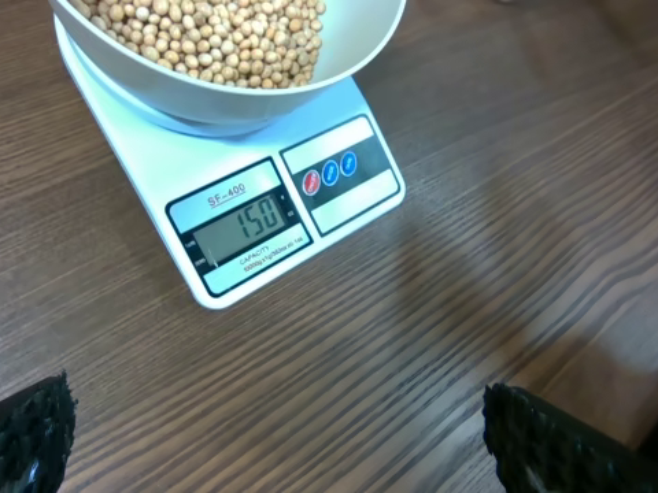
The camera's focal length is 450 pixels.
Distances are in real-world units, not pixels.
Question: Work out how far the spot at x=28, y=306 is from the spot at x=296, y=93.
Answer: About 16.5 centimeters

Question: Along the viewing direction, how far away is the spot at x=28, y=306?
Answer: About 20.5 centimeters

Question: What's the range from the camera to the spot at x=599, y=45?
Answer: About 43.6 centimeters

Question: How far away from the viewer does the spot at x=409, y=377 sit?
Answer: About 28.5 centimeters

